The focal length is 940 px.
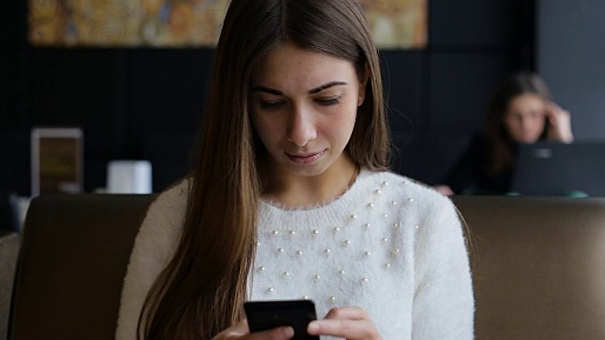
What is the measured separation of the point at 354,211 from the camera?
1477 mm

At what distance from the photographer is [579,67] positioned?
4535 mm

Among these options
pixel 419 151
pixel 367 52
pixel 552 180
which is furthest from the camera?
pixel 419 151

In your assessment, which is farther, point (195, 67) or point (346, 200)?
point (195, 67)

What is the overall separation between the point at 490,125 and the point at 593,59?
3.95ft

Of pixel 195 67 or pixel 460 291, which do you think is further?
pixel 195 67

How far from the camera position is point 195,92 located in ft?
16.2

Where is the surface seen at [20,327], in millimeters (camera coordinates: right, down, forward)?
(-443, 248, 1491)

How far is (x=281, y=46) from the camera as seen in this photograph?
133 cm

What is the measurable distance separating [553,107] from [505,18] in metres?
1.24

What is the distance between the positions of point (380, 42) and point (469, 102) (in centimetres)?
56

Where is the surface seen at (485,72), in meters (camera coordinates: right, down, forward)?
(0.95, -0.51, 4.90)

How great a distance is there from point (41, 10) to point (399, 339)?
4.03 meters

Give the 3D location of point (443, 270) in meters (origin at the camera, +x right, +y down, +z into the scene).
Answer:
(0.21, 0.15, 1.42)

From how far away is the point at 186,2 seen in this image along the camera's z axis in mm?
4927

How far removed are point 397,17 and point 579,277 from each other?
3.56 metres

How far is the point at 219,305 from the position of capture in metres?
1.39

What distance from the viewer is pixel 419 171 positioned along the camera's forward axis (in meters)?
4.72

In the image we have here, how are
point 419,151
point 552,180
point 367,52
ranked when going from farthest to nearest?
point 419,151, point 552,180, point 367,52

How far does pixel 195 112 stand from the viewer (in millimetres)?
4945

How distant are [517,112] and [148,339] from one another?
251 centimetres

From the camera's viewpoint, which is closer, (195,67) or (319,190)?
(319,190)

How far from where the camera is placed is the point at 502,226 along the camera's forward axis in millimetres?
1490
